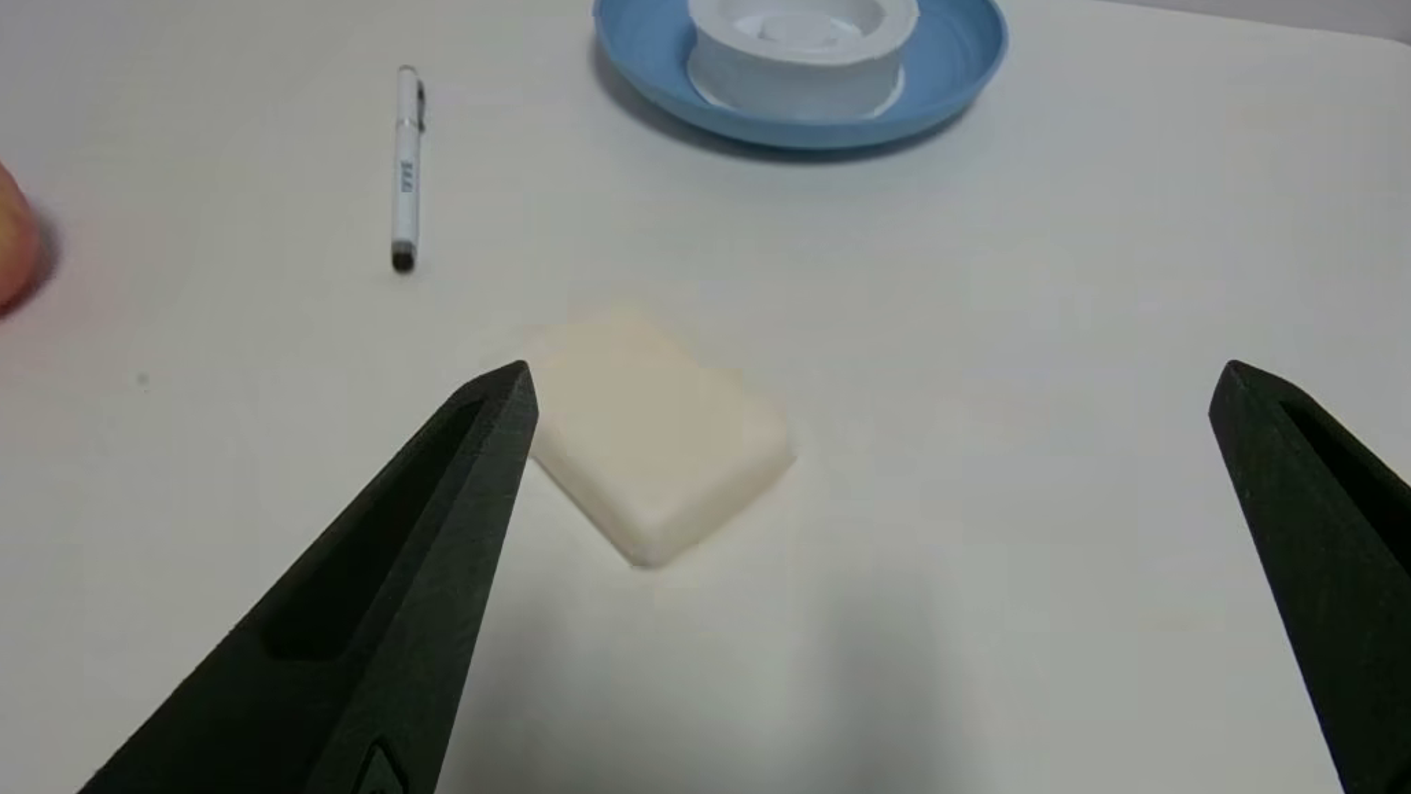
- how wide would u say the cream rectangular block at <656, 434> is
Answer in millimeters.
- 57 millimeters or so.
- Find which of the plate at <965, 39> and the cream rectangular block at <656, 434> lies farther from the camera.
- Looks like the plate.
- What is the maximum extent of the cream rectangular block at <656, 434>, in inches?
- Estimated 3.3 inches.
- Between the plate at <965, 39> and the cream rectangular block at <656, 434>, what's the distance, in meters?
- Best guess: 0.305 meters.
